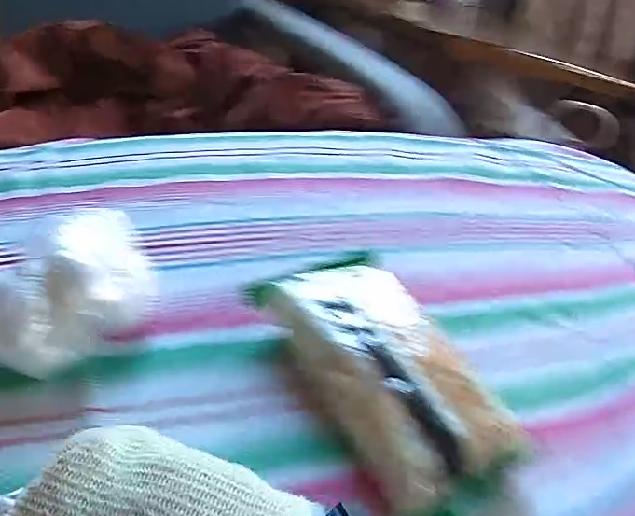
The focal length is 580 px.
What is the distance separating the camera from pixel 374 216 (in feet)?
0.97

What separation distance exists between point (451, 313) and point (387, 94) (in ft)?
1.19

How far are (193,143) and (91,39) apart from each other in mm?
211

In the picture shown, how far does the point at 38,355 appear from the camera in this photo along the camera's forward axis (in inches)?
6.16

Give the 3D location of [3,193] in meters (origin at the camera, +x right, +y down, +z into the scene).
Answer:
(-0.152, -0.037, 0.253)

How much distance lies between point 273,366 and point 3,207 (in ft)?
0.51

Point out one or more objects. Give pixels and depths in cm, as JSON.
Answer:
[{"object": "crumpled white tissue", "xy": [66, 290], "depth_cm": 16.5}, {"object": "green-edged snack packet", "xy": [394, 389], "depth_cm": 16.9}]

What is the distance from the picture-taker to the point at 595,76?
911mm

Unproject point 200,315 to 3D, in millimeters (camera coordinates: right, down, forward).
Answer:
(-43, 21, 207)

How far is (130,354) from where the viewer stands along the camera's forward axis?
183 millimetres

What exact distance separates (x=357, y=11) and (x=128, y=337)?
0.85m

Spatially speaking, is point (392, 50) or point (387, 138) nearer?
point (387, 138)

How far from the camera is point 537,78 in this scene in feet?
2.97

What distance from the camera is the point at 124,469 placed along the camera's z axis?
0.10m

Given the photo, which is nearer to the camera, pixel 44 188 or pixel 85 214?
pixel 85 214

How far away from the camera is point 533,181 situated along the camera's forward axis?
1.318ft

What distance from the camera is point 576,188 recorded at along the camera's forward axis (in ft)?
1.38

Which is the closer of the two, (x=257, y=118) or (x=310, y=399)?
(x=310, y=399)
